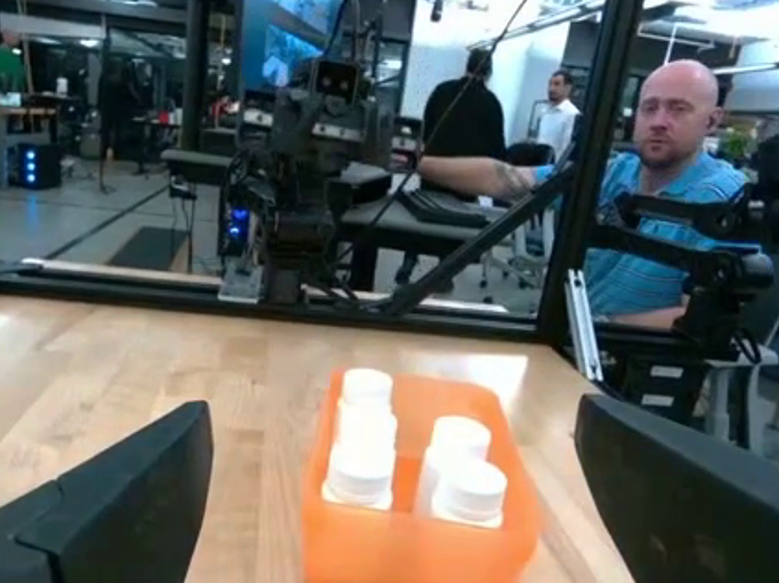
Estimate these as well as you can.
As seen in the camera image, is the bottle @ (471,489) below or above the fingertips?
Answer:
below
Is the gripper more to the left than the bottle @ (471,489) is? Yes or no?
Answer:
yes
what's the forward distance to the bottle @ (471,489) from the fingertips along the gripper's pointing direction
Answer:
17.1 centimetres
